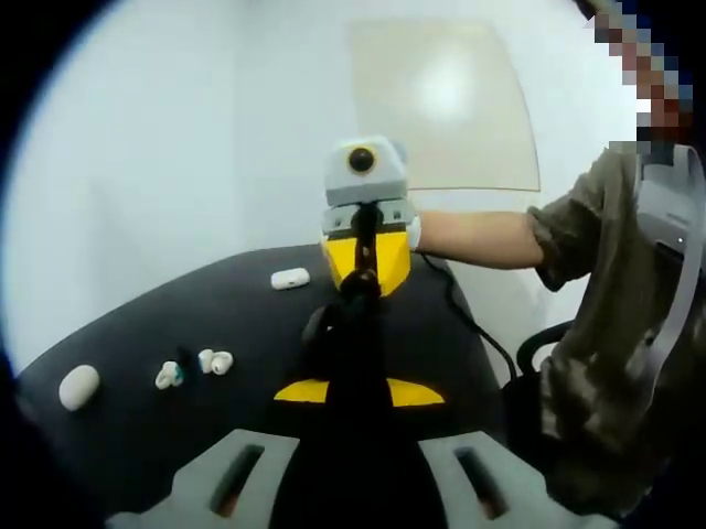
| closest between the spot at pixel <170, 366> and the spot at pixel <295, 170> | the spot at pixel <170, 366> |
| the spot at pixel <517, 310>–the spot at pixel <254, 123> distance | 45.3 in |
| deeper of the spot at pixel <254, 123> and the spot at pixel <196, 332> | the spot at pixel <254, 123> |
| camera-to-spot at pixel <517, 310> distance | 26.0 in |
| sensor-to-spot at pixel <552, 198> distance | 22.2 in |
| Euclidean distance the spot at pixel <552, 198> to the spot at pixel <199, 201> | 46.2 in |
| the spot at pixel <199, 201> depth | 23.6 in |
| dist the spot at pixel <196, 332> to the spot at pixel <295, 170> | 25.3 in |
